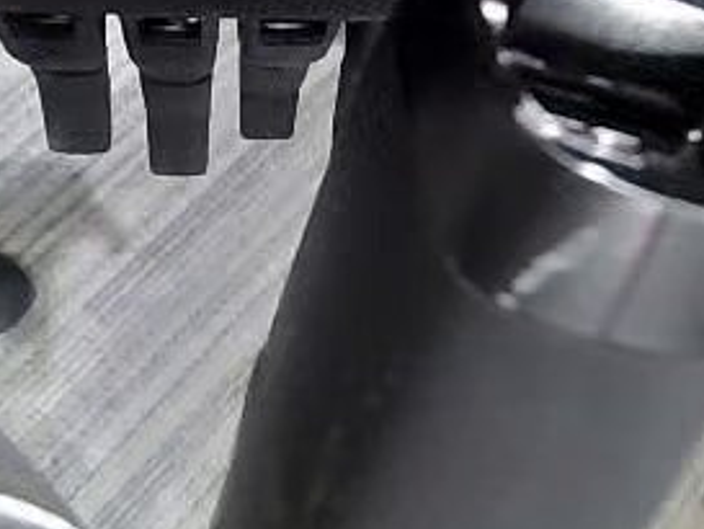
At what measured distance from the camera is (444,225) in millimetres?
56

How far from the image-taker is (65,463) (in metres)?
0.602

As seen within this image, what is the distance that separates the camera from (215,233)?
63.9 cm

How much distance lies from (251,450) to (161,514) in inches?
24.12

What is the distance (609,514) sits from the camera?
66 mm

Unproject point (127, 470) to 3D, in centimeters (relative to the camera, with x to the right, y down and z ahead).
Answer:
(-17.7, 16.1, 62.7)

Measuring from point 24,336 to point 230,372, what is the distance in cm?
17.2

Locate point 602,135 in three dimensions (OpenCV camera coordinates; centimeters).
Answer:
(1.8, -0.9, 5.7)

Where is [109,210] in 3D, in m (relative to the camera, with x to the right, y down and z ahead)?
(-0.189, -0.042, 0.593)

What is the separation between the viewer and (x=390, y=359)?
0.061 m

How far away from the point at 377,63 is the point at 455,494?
0.034 metres

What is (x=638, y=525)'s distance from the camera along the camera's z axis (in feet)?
0.227

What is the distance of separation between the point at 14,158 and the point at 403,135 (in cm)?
56.0

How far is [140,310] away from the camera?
2.022ft

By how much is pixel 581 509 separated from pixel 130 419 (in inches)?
23.58

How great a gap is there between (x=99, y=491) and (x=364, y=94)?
2.025 ft

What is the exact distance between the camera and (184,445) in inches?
25.57

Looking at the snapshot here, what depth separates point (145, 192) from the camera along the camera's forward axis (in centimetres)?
60.5
